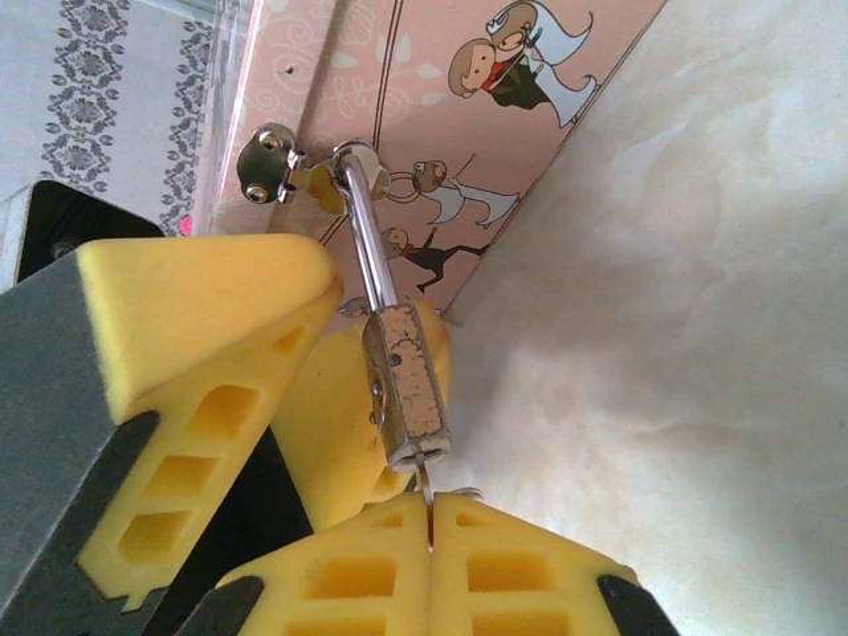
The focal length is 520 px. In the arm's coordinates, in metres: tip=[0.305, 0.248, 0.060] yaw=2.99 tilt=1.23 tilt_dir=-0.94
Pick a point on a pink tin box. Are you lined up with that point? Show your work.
Pink tin box: at (467, 93)
Where the gripper would land, going straight down: (427, 520)
Gap right in the picture ≈ 0.001 m
Gap up in the picture ≈ 0.095 m
Picture right, in the arm's axes = (cos(yaw), sin(yaw)) = (cos(2.99), sin(2.99)) = (-0.989, 0.151)
Picture up, in the arm's axes = (-sin(yaw), cos(yaw)) = (-0.151, -0.989)
Move = gap right × picture right + gap up × picture up = 0.001 × (-0.989, 0.151) + 0.095 × (-0.151, -0.989) = (-0.015, -0.094) m
Goal = tip + move = (0.305, 0.248) + (-0.015, -0.094) = (0.290, 0.154) m
Distance to move = √((-0.015)² + (-0.094)²) = 0.095 m
Lined up (within 0.02 m)? 0.095 ≥ 0.02, so no
